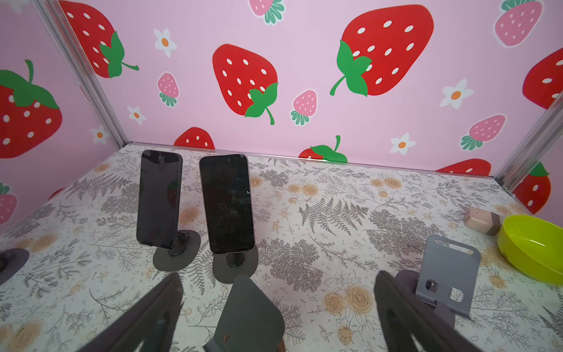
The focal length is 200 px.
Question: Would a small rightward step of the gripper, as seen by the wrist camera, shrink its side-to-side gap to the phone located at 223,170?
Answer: No

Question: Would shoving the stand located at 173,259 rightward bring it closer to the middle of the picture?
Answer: Yes

